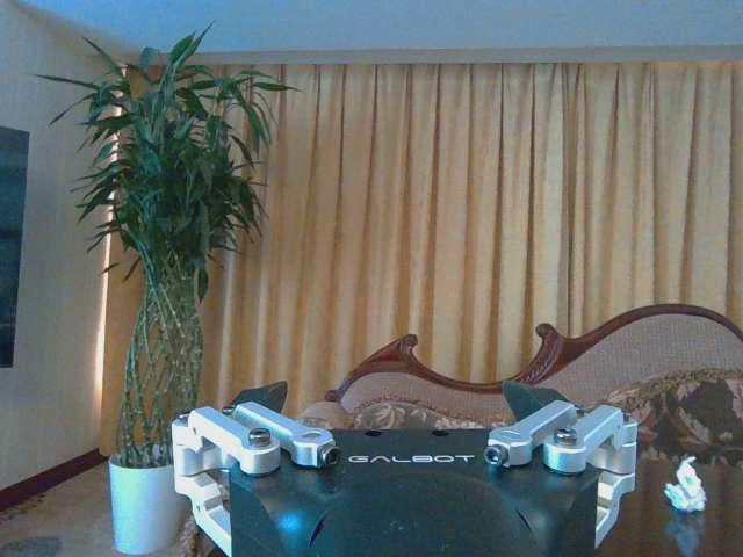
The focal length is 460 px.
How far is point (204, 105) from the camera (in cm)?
232.5
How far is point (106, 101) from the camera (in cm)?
196.4
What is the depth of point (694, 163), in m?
2.346
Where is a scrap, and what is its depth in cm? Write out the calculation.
Position in the image: (685, 486)
Edges: (664, 493), (702, 481)
Span in the image = sqrt((702 - 664)^2 + (493 - 481)^2) = 40 px
Physical span ≈ 4.5 cm
Depth = focal length * physical span / span in the image = 460 * 4.5 / 40 = 51.8 cm
